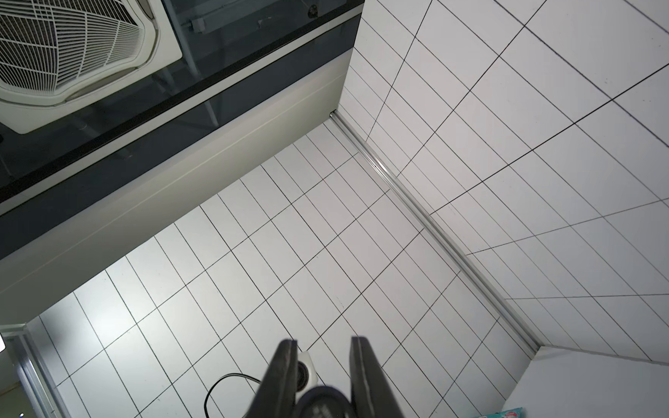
Q1. what depth is the spot at column 484, row 404 at
Measure in meters. Leave out the unit.
A1. 0.749

Q2. what depth is the spot at column 612, row 191 at
Measure in meters. Leave out the unit.
A2. 0.449

Q3. what depth is the spot at column 623, row 22 at
Measure in meters. Leave out the unit.
A3. 0.335

Q4. what depth is the spot at column 572, row 143 at
Measure in meters. Leave out the unit.
A4. 0.450

Q5. what depth is the spot at column 417, row 364 at
Measure in meters. Leave out the unit.
A5. 0.748

Q6. what depth is the spot at column 602, row 124 at
Measure in meters. Leave out the unit.
A6. 0.407

Q7. What depth does the camera see the spot at column 504, row 85 at? Measure in meters. Leave out the unit.
A7. 0.476

